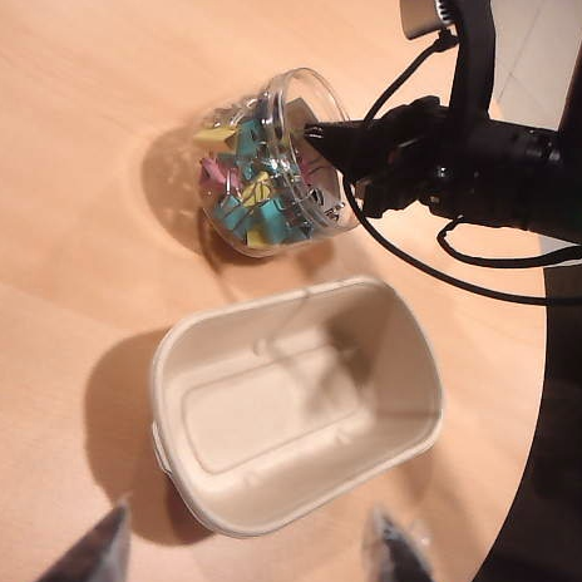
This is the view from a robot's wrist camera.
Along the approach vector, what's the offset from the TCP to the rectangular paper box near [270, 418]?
0.204 meters.

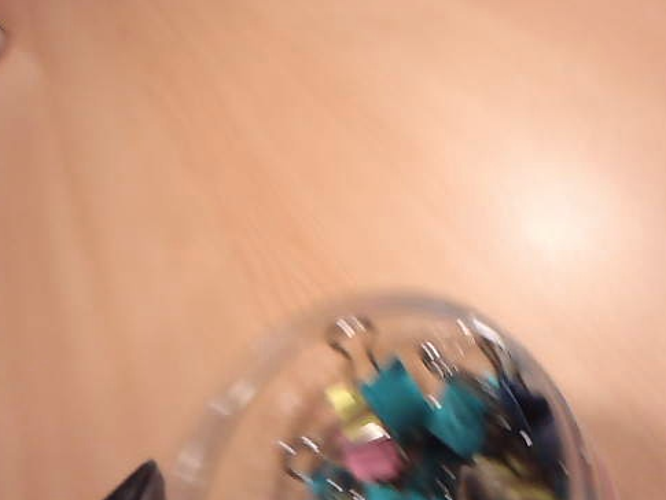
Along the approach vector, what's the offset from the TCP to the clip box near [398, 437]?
0.065 meters.

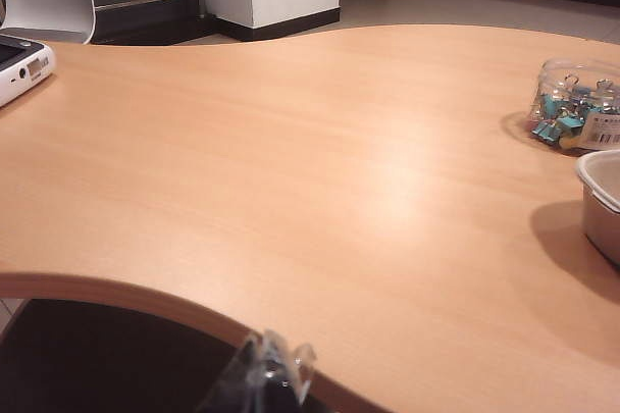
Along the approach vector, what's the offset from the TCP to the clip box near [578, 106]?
0.344 meters.

